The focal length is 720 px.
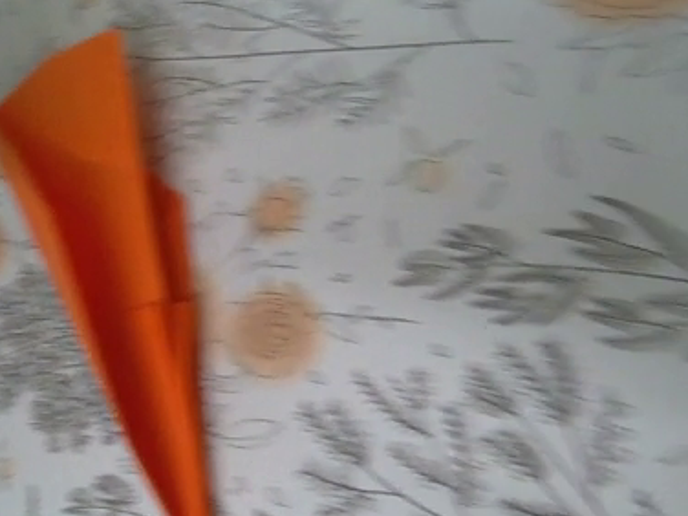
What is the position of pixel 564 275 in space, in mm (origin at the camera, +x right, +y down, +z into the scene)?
(54, 5, 185)

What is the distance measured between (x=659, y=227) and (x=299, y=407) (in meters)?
0.10

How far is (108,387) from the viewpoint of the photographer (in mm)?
223

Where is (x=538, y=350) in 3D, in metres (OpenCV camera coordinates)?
(0.048, 0.023, 0.184)

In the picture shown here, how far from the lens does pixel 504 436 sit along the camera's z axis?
0.18 m

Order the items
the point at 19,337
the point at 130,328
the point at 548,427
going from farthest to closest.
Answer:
the point at 19,337
the point at 130,328
the point at 548,427

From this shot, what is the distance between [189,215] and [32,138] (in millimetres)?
72

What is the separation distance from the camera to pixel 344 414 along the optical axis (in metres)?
0.20

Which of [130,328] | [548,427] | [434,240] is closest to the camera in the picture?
[548,427]

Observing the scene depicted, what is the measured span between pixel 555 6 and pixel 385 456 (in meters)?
0.13

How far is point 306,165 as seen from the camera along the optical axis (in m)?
0.22

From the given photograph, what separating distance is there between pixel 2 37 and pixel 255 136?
14.8 centimetres

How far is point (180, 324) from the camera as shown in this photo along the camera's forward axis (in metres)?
0.22

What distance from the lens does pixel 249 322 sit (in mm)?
220

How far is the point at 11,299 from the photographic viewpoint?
269mm

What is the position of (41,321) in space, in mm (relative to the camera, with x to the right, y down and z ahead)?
(-115, 24, 259)

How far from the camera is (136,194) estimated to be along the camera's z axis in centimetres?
23.1

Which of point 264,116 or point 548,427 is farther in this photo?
point 264,116

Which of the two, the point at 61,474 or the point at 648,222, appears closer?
the point at 648,222

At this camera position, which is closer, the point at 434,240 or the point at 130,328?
the point at 434,240

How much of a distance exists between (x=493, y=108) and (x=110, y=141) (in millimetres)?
124

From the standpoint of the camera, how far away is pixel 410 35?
0.709 feet

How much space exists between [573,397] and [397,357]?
0.05 meters
